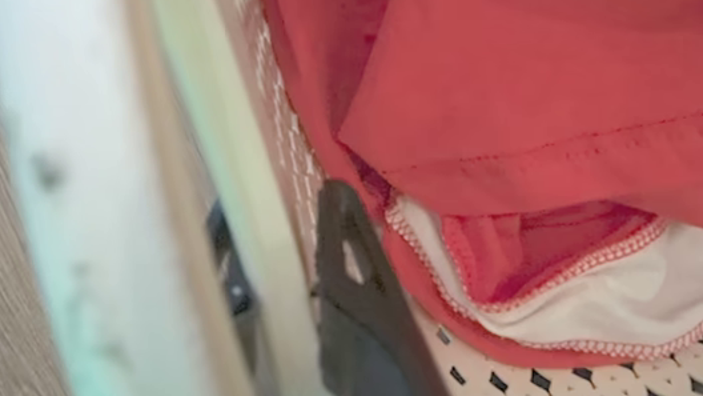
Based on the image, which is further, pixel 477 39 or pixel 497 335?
pixel 497 335

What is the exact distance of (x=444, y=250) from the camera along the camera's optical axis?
168mm

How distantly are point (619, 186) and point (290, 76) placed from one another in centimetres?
8.0

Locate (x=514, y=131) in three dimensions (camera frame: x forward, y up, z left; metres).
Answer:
(0.148, 0.015, -0.036)

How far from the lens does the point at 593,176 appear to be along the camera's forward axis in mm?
154

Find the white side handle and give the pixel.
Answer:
(59, 164)

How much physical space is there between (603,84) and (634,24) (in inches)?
0.58

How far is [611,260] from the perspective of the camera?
0.566ft

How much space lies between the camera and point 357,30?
15.2cm

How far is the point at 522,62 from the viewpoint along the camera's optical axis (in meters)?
0.138

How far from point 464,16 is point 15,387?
0.421 meters

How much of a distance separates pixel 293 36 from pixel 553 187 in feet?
0.228

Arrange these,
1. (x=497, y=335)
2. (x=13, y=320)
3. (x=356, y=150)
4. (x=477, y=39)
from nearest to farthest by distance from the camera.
1. (x=477, y=39)
2. (x=356, y=150)
3. (x=497, y=335)
4. (x=13, y=320)

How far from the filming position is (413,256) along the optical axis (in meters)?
0.173

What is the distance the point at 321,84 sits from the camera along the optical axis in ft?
0.498

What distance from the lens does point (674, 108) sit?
14.8 cm

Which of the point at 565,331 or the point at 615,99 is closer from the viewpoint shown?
the point at 615,99

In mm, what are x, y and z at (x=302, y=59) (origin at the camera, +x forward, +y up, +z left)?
(147, 32, 11)
